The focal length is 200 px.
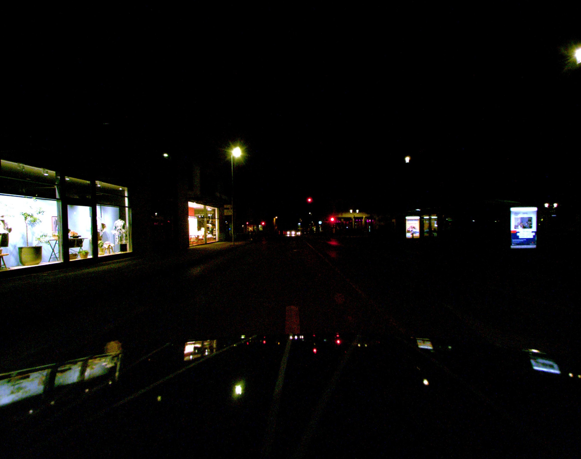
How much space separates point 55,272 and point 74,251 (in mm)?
1684

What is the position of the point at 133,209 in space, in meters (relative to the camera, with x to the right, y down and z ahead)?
(-8.09, -1.16, 10.46)

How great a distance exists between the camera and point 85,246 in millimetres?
8913

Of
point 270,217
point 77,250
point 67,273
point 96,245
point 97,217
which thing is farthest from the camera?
point 270,217

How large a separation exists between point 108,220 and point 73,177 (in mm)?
2799

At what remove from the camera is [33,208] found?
281 inches

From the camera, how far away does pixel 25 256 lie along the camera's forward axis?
653cm

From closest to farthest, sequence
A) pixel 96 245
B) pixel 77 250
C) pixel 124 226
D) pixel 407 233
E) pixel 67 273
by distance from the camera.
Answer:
pixel 67 273
pixel 77 250
pixel 96 245
pixel 124 226
pixel 407 233

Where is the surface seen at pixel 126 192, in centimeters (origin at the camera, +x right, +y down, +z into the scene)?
(-819, -195, 1013)

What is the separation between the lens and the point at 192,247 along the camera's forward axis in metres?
15.9

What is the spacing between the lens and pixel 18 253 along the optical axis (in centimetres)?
650

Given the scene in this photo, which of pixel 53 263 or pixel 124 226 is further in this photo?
pixel 124 226

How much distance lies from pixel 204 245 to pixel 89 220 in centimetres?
967

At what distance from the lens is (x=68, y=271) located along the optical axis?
293 inches

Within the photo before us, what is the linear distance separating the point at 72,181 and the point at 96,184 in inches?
41.7

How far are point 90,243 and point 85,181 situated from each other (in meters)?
2.73

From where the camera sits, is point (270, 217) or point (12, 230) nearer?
point (12, 230)

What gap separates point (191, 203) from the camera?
56.0 ft

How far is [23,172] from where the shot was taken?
6764 millimetres

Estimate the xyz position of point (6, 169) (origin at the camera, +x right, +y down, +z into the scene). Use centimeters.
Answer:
(-926, -202, 664)

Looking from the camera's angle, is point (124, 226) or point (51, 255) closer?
point (51, 255)

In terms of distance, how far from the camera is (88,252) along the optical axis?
8986 millimetres

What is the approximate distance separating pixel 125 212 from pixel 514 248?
64.0ft
